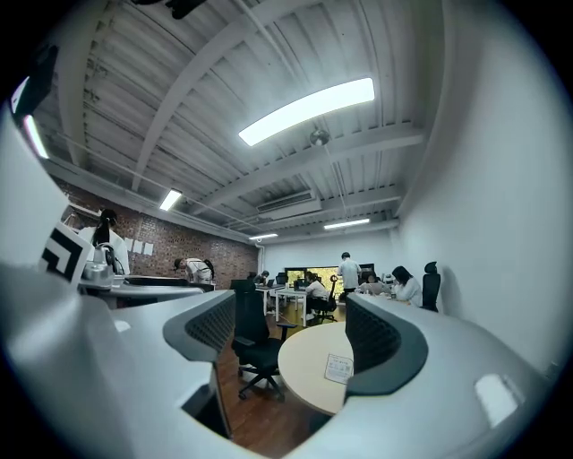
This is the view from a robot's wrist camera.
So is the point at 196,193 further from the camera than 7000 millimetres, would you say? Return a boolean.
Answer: false
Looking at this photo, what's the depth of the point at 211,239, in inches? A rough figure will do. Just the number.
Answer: 165
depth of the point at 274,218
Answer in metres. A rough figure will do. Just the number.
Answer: 3.53
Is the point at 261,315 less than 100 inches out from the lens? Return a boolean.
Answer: true
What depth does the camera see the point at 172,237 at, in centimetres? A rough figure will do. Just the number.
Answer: 310
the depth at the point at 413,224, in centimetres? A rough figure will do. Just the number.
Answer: 223
